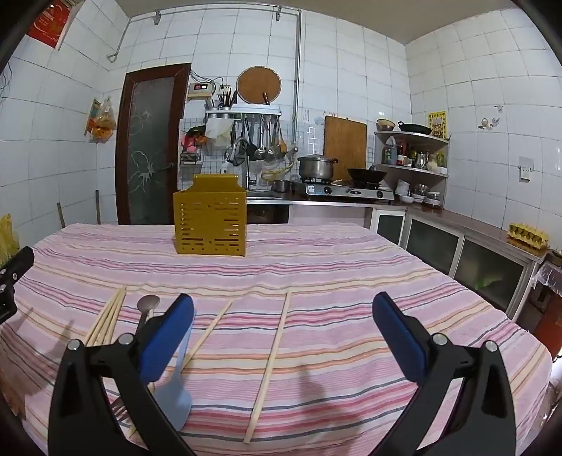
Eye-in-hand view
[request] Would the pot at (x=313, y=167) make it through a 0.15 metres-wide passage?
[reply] no
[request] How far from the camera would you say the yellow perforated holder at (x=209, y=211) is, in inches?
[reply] That's 16.3 inches.
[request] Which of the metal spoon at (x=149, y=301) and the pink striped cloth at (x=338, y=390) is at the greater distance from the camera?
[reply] The metal spoon.
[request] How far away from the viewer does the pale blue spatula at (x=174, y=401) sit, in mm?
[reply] I'd estimate 119 millimetres.
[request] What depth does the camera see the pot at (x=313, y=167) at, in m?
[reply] Estimated at 1.392 metres.
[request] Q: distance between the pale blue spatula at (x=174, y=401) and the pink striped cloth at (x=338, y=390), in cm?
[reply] About 14.0 centimetres, straight-line.
